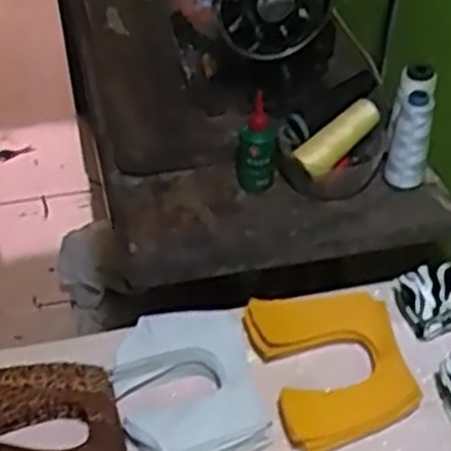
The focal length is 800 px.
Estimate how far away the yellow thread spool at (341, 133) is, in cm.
91.4
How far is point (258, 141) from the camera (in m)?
0.894
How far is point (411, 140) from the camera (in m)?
0.893
